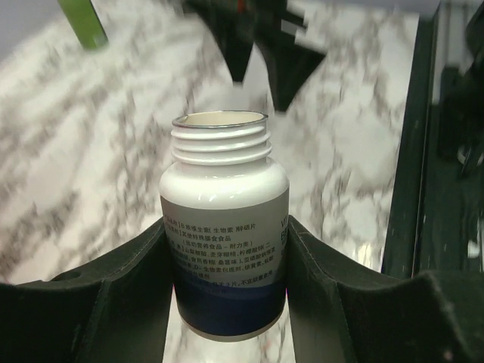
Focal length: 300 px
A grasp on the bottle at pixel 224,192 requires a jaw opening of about 4.6 centimeters.
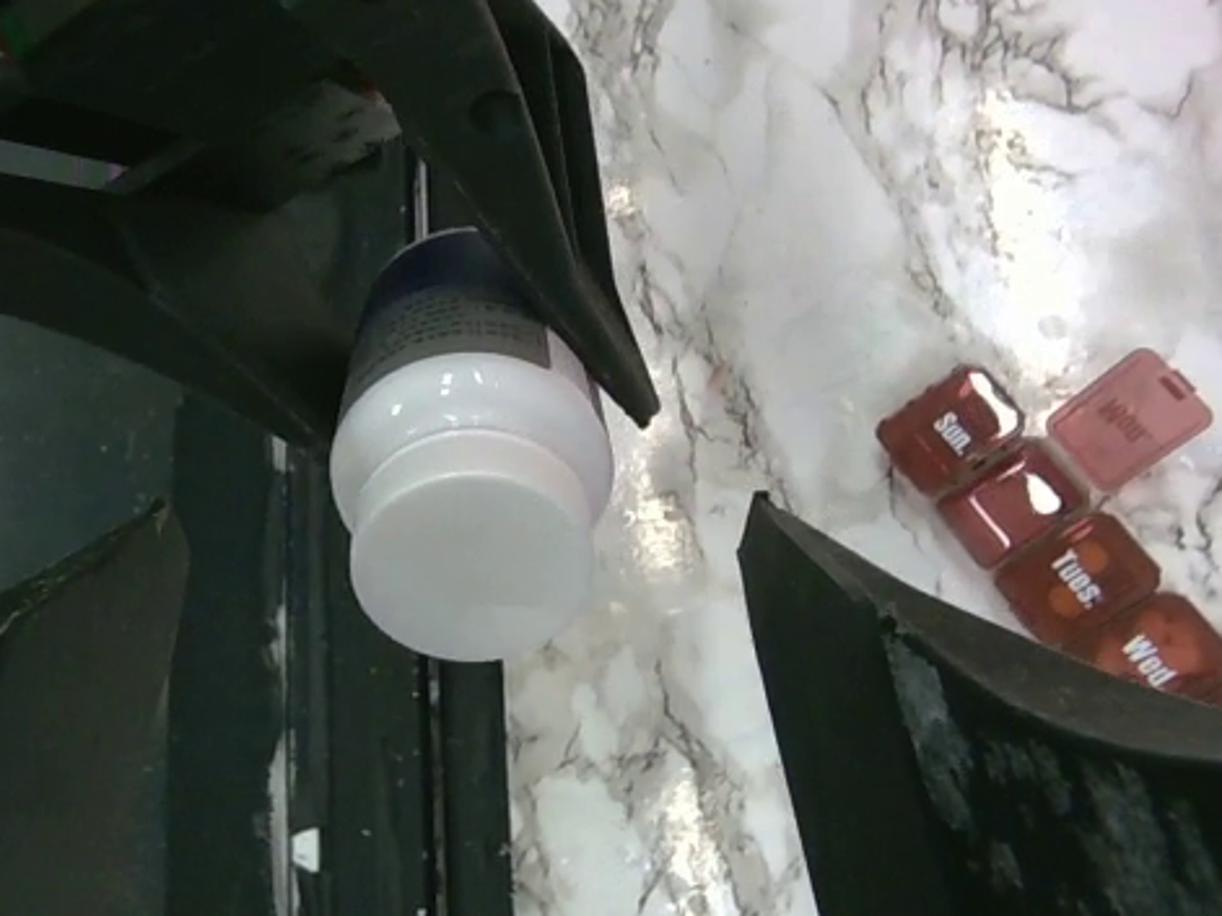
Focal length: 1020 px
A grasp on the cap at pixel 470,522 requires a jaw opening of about 3.8 centimeters.
